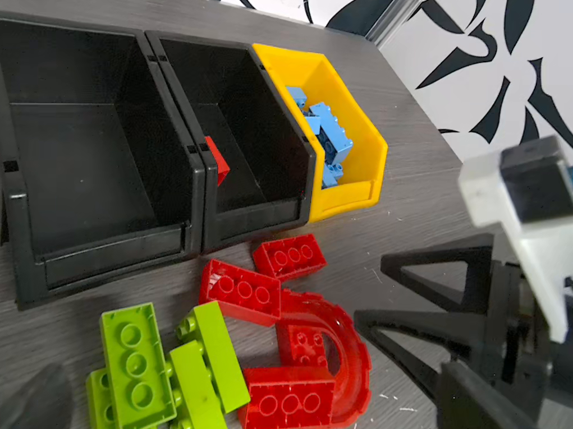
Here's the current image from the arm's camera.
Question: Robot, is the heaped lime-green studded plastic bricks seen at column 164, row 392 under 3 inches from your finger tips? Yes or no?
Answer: No.

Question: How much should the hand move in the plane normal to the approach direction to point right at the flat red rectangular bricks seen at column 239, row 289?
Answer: Left: 0.2 inches, down: 5.1 inches.

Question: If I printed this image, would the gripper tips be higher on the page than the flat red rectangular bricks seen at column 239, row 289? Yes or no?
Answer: No.

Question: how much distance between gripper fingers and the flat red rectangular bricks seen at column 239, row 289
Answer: Roughly 8.5 inches.

